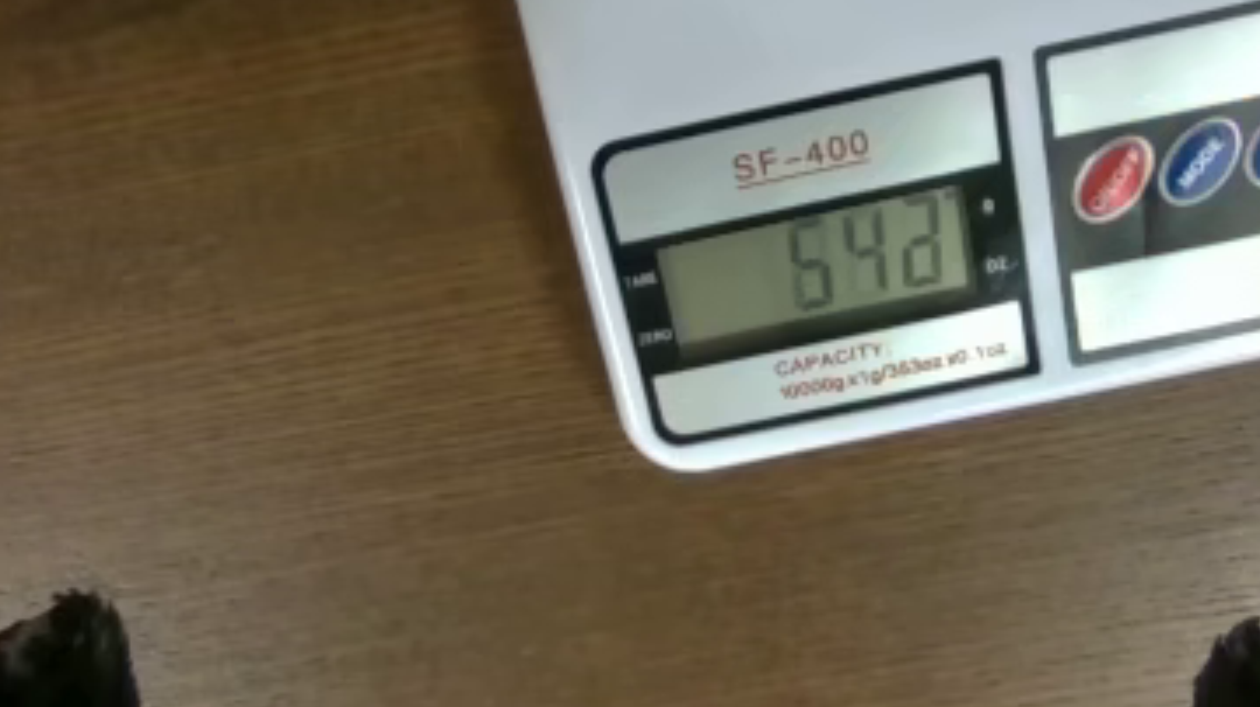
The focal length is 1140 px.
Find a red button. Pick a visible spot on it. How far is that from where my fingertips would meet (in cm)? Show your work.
Where the fingertips would meet: pixel (674, 682), depth ≈ 9.5 cm
Red button: pixel (1114, 176), depth ≈ 18.9 cm
Forward = object depth − fingertip depth = 18.9 − 9.5 = 9.4 cm
Right of the fingertips ≈ 7.2 cm
Down from the fingertips ≈ -5.1 cm
Distance = √(forward² + right² + down²) = √(9.4² + 7.2² + (-5.1)²) = 12.9 cm
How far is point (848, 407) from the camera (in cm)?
20.1
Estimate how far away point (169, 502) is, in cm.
22.4
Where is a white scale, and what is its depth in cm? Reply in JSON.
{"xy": [1020, 113], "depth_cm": 18.6}
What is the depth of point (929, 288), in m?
0.195
